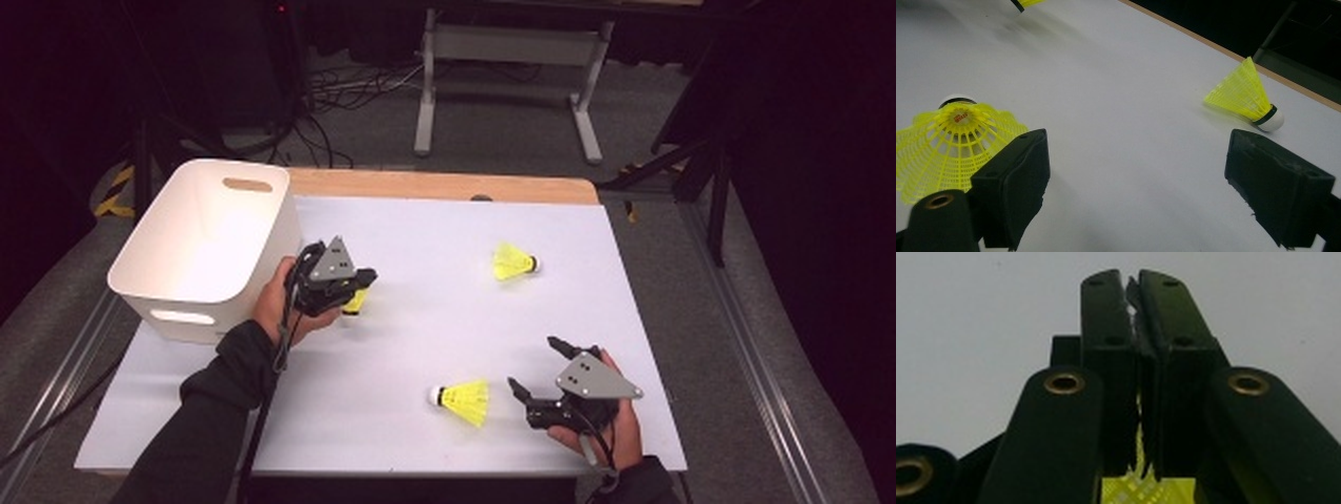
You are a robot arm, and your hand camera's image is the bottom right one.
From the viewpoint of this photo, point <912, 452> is 7 centimetres away.
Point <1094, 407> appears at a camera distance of 7 centimetres.
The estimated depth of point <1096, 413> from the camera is 7 centimetres.
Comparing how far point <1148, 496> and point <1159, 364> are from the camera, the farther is point <1148, 496>.
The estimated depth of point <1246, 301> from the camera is 20 centimetres.
